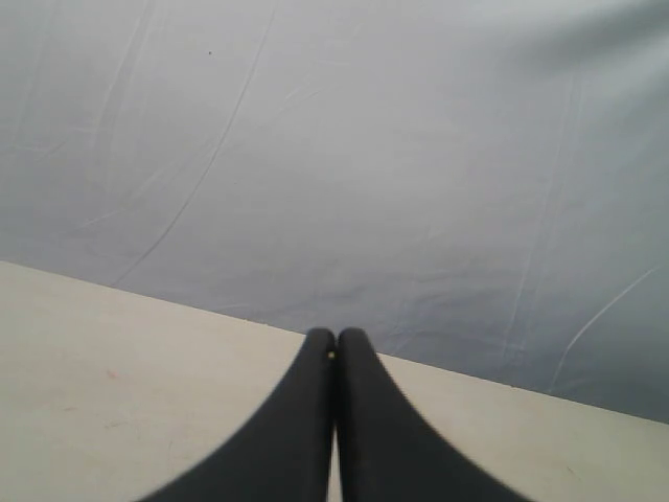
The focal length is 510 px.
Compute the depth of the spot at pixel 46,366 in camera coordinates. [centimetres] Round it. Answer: about 49 centimetres
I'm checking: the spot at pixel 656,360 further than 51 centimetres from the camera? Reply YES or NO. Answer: YES
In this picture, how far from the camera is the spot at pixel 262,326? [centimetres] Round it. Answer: about 74 centimetres
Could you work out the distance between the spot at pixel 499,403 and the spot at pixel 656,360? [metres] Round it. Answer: about 0.41 metres
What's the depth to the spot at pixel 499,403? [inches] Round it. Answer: about 31 inches
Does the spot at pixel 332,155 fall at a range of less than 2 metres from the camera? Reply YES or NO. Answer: YES
